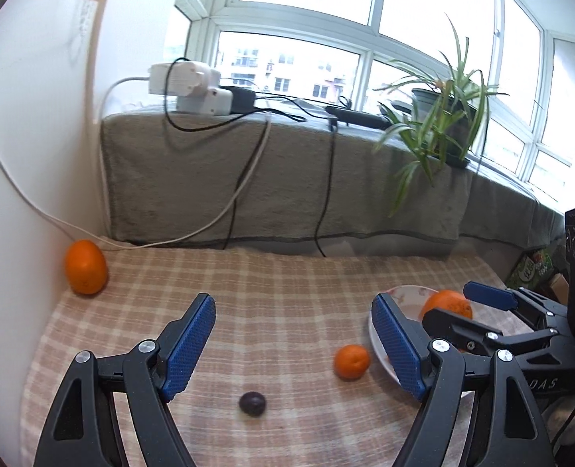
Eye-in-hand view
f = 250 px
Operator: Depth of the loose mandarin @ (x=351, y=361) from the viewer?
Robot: 8.4 inches
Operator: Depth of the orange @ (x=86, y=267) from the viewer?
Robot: 8.8 inches
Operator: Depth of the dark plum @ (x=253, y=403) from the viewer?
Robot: 6.9 inches
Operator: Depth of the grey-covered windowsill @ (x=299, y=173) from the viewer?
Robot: 13.4 inches
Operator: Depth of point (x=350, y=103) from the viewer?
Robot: 17.5 inches
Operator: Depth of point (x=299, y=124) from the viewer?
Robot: 12.3 inches
